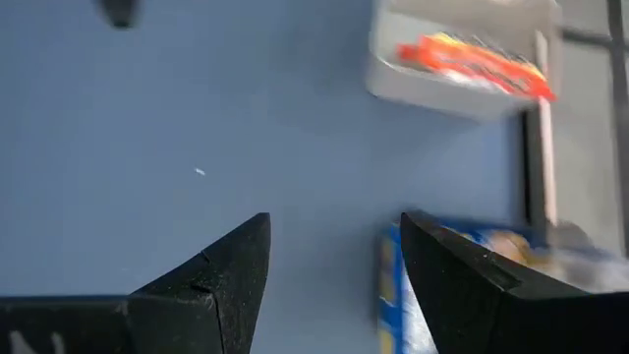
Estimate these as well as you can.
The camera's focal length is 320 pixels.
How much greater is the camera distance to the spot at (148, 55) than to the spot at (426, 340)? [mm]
approximately 148 mm
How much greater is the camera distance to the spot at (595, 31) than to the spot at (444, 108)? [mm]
approximately 61 mm
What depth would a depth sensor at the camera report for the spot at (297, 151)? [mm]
approximately 377 mm
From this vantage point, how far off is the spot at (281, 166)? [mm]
approximately 372 mm
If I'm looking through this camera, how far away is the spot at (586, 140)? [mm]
approximately 412 mm
